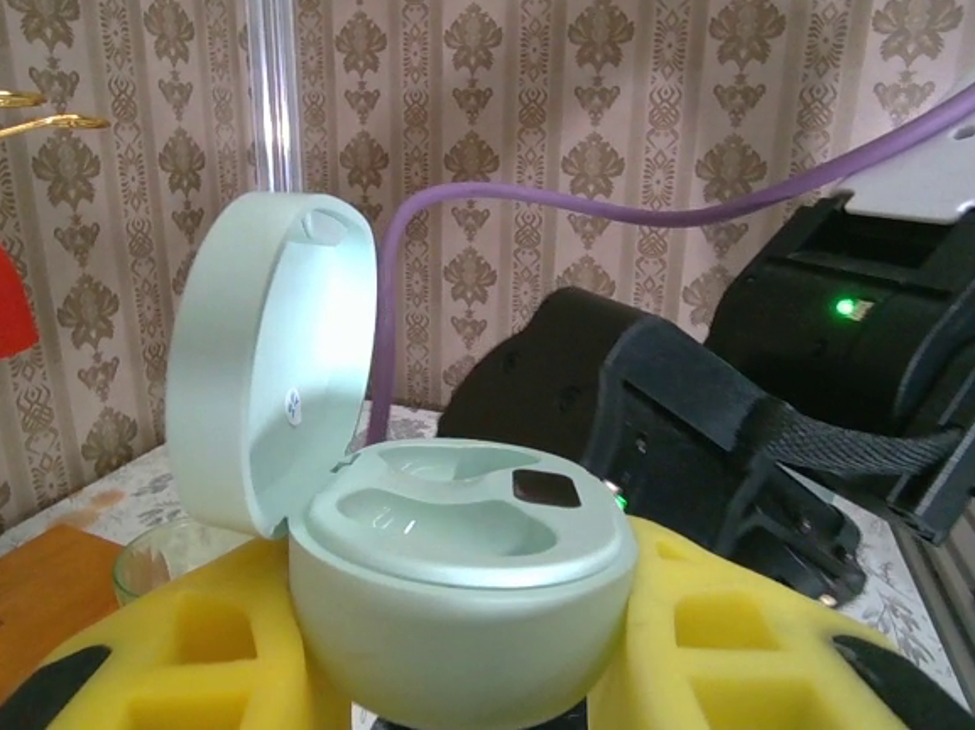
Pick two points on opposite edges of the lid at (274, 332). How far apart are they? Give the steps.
Actual size: about 3.5 cm
Edges: (238, 531), (299, 195)
Apparent size = sqrt((299 - 238)^2 + (531 - 195)^2) = 341 px
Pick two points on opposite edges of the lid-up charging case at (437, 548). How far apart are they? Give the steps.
Actual size: about 5.5 cm
Edges: (190, 273), (574, 700)
Apparent size = sqrt((574 - 190)^2 + (700 - 273)^2) = 574 px
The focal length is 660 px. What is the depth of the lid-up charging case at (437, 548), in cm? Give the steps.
Distance = focal length * actual size / apparent size = 660 * 5.5 / 574 = 6.3 cm
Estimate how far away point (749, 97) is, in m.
0.650
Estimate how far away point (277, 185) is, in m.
0.843
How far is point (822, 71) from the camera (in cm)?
62.3
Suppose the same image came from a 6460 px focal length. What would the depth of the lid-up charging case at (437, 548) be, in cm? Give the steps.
Distance = focal length * actual size / apparent size = 6460 * 5.5 / 574 = 61.9 cm
